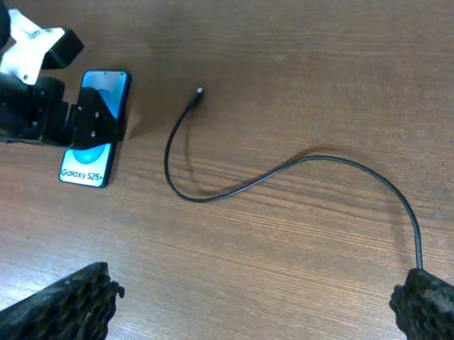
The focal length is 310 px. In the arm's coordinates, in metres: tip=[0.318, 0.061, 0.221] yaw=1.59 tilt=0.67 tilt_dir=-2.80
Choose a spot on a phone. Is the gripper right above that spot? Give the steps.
Phone: at (86, 165)
Going straight down, the gripper lands at: (314, 247)
Error right in the image ≈ -0.289 m
Error up in the image ≈ 0.098 m
Image right, in the arm's axes = (cos(yaw), sin(yaw)) = (cos(1.59), sin(1.59)) = (-0.019, 1.000)
Image up, in the arm's axes = (-sin(yaw), cos(yaw)) = (-1.000, -0.019)
Move = error right × image right + error up × image up = -0.289 × (-0.019, 1.000) + 0.098 × (-1.000, -0.019) = (-0.093, -0.291) m
Goal = tip + move = (0.318, 0.061) + (-0.093, -0.291) = (0.225, -0.230) m
Distance to move = √((-0.093)² + (-0.291)²) = 0.305 m
Lined up (within 0.02 m)? 0.305 ≥ 0.02, so no
